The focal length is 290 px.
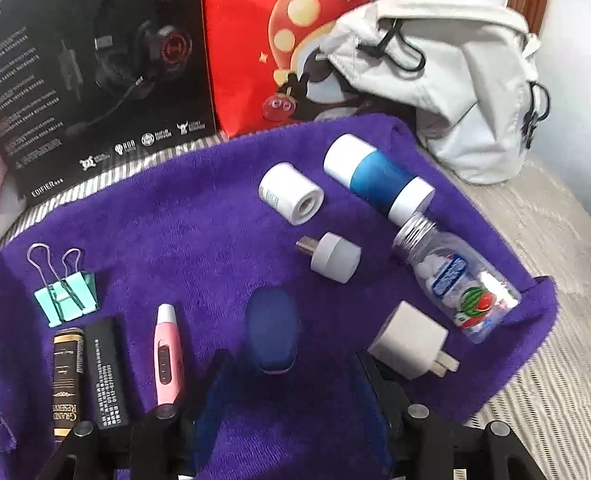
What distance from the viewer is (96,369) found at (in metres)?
0.112

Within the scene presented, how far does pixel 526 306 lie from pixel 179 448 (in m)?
0.187

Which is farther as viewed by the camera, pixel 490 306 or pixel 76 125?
pixel 76 125

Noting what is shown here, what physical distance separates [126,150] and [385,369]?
27.2cm

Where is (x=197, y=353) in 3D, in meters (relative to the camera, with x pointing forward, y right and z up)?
(0.133, -0.051, -0.057)

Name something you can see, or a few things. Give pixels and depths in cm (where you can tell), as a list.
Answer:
- purple towel (203, 239): 17.8 cm
- gold-lettered black tube (67, 382): 10.5 cm
- flat black stick (107, 375): 11.1 cm
- clear mint bottle (461, 285)
- dark blue oval case (272, 336): 10.8 cm
- small white USB plug (334, 257): 15.0 cm

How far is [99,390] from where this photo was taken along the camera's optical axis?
105 millimetres

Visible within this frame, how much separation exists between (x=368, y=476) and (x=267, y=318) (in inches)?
3.56

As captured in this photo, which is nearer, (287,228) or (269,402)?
(269,402)

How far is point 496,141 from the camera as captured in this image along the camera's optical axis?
192mm

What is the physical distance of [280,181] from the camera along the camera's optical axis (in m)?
0.176

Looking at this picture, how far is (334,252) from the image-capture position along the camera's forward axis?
0.493 feet

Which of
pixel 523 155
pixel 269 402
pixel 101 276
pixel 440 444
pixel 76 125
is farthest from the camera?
pixel 523 155

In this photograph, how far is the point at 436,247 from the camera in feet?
0.481

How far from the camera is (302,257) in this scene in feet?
0.565

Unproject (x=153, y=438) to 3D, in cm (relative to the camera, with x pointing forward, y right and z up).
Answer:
(5.5, -3.8, -5.0)

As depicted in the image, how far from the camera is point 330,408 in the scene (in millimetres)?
120

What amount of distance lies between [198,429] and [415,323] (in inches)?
4.03
